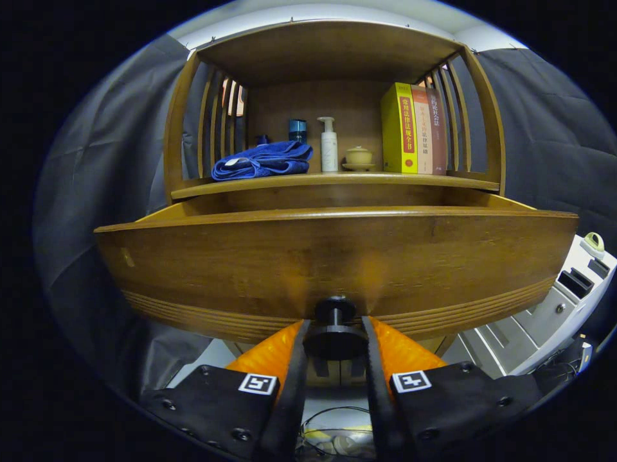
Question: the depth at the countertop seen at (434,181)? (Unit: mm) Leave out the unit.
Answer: 255

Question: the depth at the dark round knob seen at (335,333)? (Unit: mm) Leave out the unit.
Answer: 97

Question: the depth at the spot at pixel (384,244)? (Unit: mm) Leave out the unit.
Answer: 116

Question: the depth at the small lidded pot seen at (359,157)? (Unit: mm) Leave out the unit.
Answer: 564

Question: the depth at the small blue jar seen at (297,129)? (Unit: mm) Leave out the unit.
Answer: 563

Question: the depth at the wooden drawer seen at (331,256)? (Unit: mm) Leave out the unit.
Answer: 123

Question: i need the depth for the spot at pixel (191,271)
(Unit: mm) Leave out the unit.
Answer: 142

